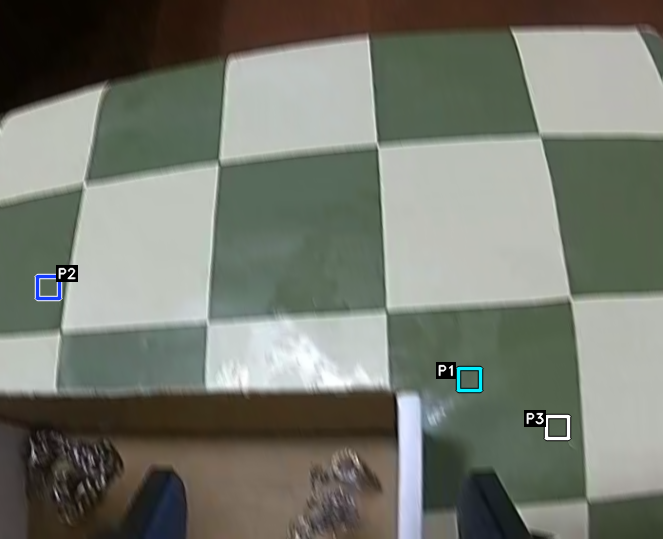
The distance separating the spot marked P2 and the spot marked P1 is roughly 0.198 meters.
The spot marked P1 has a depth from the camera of 0.214 meters.
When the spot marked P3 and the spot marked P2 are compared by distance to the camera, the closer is the spot marked P3.
